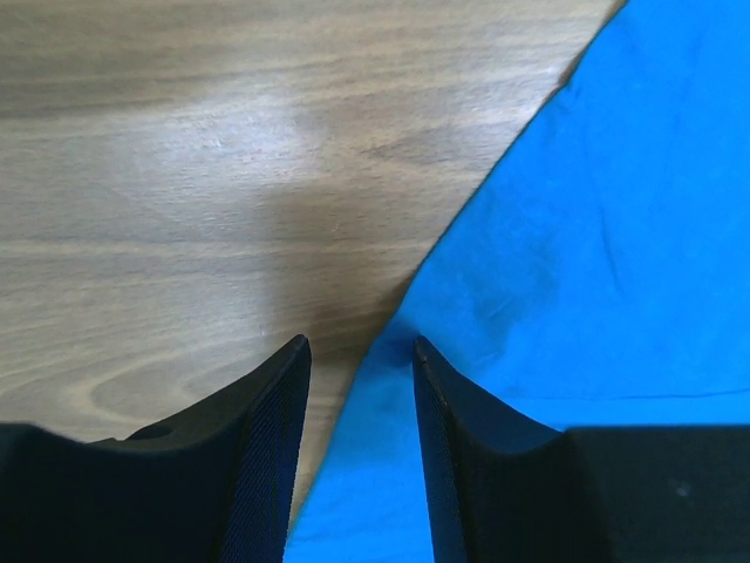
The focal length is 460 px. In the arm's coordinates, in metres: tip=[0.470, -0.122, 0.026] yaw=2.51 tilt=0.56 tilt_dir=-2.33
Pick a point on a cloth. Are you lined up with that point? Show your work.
Cloth: at (584, 287)
Going straight down, the gripper lands at: (357, 333)
Offset right in the picture ≈ 0.077 m
Offset up in the picture ≈ 0.014 m
Picture right, in the arm's axes = (cos(yaw), sin(yaw)) = (cos(2.51), sin(2.51)) = (-0.807, 0.590)
Picture up, in the arm's axes = (-sin(yaw), cos(yaw)) = (-0.590, -0.807)
Move = offset right · picture right + offset up · picture up = 0.077 · (-0.807, 0.590) + 0.014 · (-0.590, -0.807) = (-0.070, 0.034) m
Goal = tip + move = (0.470, -0.122) + (-0.070, 0.034) = (0.400, -0.088) m
Distance to move = √((-0.070)² + 0.034²) = 0.078 m
Lined up (within 0.02 m)? 0.078 ≥ 0.02, so no
